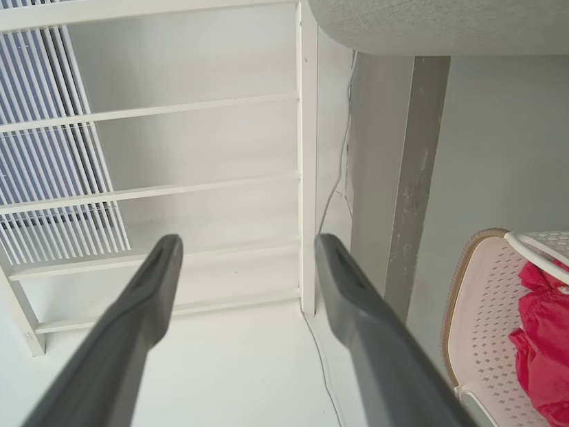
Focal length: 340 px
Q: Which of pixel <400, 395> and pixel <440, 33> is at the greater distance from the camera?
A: Pixel <440, 33>
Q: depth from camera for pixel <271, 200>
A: 110.3 cm
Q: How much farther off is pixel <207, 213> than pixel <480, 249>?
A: 61.4 cm
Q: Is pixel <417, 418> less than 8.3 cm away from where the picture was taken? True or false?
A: True
